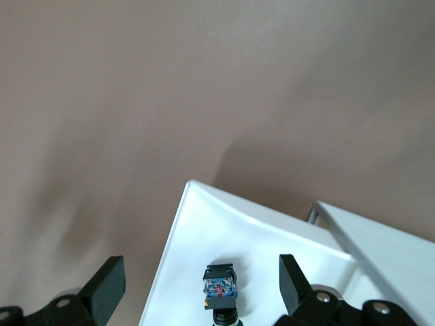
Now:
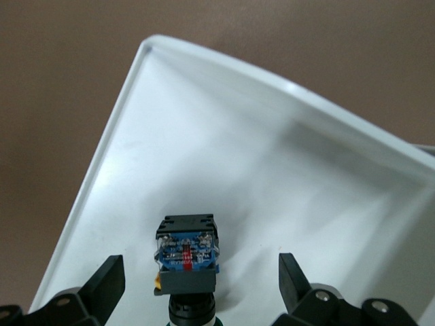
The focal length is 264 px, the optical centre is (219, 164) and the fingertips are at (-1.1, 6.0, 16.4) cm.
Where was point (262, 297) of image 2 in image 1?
[267, 308]
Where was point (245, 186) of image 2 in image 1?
[248, 249]
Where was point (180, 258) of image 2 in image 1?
[216, 291]
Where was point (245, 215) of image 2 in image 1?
[250, 263]
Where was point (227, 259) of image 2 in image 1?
[243, 288]
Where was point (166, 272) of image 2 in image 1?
[209, 297]
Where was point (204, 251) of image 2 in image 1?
[228, 287]
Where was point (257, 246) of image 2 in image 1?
[260, 280]
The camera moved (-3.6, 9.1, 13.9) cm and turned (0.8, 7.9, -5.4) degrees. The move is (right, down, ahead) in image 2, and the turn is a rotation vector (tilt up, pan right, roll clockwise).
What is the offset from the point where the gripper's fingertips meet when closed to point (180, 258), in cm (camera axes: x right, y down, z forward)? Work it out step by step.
Match in image 1: (216, 291)
Lens distortion: small
With the camera's turn undone = (216, 291) rotated by (-0.8, -7.9, 5.4) degrees = (167, 295)
Parallax in y = 295 - 258 = 37 px
Pixels from centre = 295 - 164 = 131 px
Depth = (focal length * move down - pixels from centre * move ahead) / parallax = (264 * 9.1 - 131 * 13.9) / 37 = (2402.4 - 1820.9) / 37 = 581.5 / 37 = 15.7 cm
Right of the camera = (x - centre x) * depth / focal length = (180 - 219) * 15.7 / 264 = -2.3 cm
Down from the camera = (y - centre y) * depth / focal length = (258 - 164) * 15.7 / 264 = 5.6 cm
Offset = (right, down, depth) - fingertips = (-2.3, 5.6, 15.7) - (-1.1, 6.0, 16.4) = (-1.2, -0.4, -0.7) cm
Is that point where the fingertips would close? yes
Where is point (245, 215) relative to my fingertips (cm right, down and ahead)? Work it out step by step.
Match in image 1: (250, 263)
Lens distortion: small
With the camera's turn undone = (250, 263) rotated by (-0.8, -7.9, 5.4) degrees = (204, 268)
Parallax in y = 268 - 215 = 53 px
Pixels from centre = 268 - 164 = 104 px
Depth = (focal length * move down - pixels from centre * move ahead) / parallax = (264 * 9.1 - 104 * 13.9) / 53 = (2402.4 - 1445.6) / 53 = 956.8 / 53 = 18.1 cm
Right of the camera = (x - centre x) * depth / focal length = (245 - 219) * 18.1 / 264 = 1.8 cm
Down from the camera = (y - centre y) * depth / focal length = (215 - 164) * 18.1 / 264 = 3.5 cm
Offset = (right, down, depth) - fingertips = (1.8, 3.5, 18.1) - (-1.1, 6.0, 16.4) = (2.9, -2.5, 1.7) cm
Is that point where the fingertips would close? no
